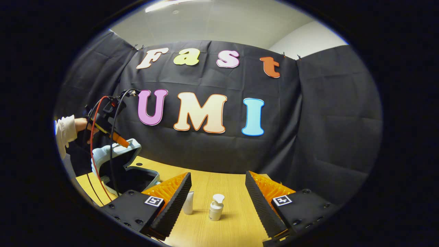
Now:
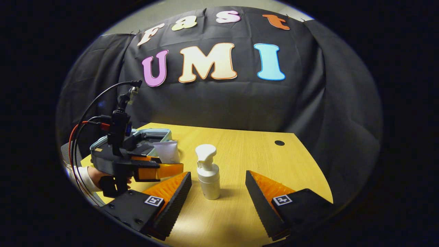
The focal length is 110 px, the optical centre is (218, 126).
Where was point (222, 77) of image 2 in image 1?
[212, 130]
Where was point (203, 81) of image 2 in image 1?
[196, 132]
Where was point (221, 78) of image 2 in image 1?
[212, 131]
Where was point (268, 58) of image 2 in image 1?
[253, 114]
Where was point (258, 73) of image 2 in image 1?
[242, 129]
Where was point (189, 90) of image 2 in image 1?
[182, 138]
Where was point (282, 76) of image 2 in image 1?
[261, 131]
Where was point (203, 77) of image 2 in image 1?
[196, 128]
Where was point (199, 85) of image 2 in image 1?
[192, 135]
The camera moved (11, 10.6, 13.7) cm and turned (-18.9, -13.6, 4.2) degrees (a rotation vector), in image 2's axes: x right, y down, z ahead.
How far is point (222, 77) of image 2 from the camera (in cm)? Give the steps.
Match in image 1: (212, 130)
Lens distortion: too large to triangulate
Estimated depth ≈ 59.2 cm
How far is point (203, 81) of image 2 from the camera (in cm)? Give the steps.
Match in image 1: (196, 132)
Lens distortion: too large to triangulate
Estimated depth ≈ 62.7 cm
